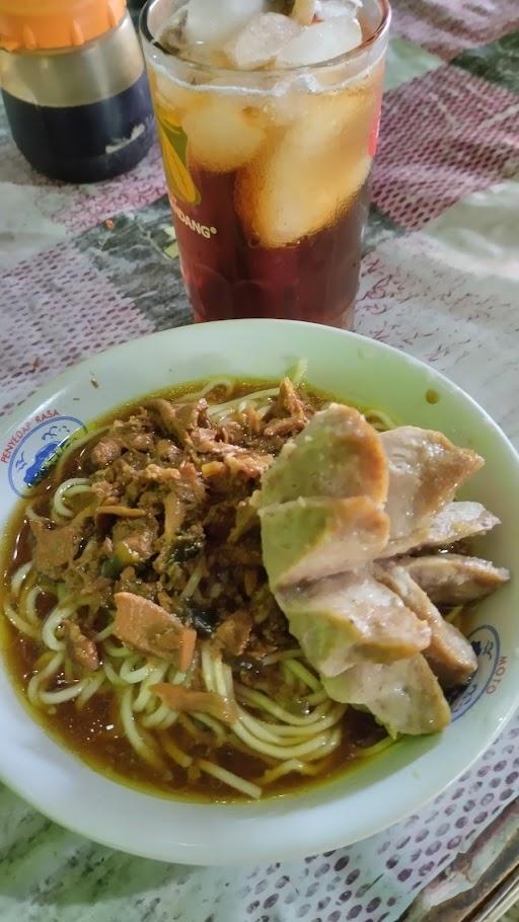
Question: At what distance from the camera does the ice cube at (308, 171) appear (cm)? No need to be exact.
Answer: Looks like 37 cm.

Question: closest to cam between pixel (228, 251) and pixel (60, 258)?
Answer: Pretty sure it's pixel (228, 251).

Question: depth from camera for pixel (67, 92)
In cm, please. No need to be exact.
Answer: Its depth is about 47 cm.

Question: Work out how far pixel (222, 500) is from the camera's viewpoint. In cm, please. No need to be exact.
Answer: It's 35 cm away.

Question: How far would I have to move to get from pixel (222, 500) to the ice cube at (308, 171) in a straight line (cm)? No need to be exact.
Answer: Roughly 10 cm in a straight line.

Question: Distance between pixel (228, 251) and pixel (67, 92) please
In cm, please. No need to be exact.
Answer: The distance is about 12 cm.

